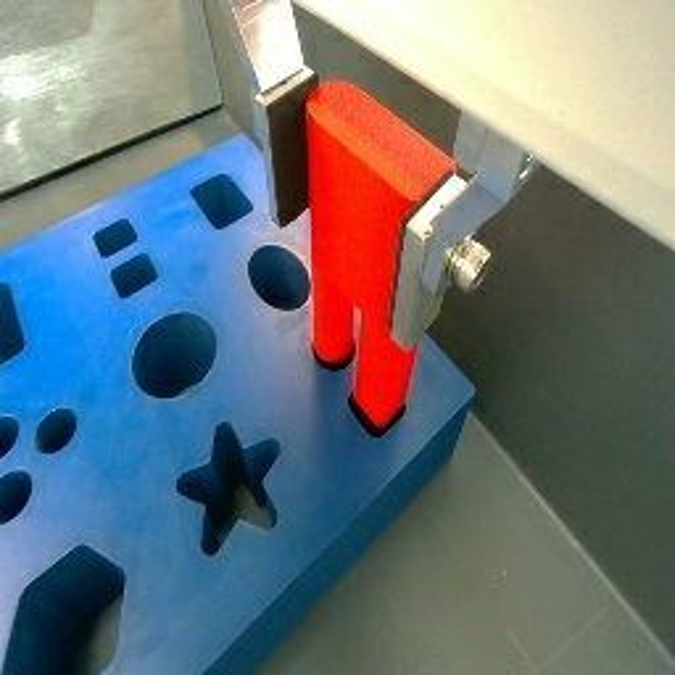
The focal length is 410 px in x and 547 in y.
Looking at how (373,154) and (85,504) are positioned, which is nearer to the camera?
(373,154)

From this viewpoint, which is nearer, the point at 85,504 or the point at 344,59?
the point at 85,504

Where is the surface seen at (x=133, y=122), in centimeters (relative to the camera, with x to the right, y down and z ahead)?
(-19.0, -15.6, 39.6)

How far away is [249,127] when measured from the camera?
39.8cm

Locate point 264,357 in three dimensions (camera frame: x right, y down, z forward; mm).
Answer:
(-33, 8, 212)

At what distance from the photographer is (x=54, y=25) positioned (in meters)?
0.371

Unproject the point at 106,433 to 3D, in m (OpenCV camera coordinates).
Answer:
(-0.104, 0.034, 0.190)

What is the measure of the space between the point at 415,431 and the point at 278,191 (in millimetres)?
104

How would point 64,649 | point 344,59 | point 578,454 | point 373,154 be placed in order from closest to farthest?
point 373,154
point 64,649
point 578,454
point 344,59

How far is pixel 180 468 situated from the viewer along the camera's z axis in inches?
7.16

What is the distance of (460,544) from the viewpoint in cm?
21.5

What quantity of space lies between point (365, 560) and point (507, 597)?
7.1 cm

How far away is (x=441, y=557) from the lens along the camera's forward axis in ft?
0.696

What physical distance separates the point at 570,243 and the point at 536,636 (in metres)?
0.141

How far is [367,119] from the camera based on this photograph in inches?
4.92

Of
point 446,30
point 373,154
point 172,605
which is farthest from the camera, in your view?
point 172,605

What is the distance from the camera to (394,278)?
12.4 centimetres

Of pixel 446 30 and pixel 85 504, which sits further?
pixel 85 504

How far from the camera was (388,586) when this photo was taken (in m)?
0.205

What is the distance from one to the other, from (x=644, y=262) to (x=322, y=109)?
14.5 cm

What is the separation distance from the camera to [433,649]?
192mm

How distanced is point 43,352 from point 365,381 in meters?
0.170

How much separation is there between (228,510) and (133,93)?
335 millimetres
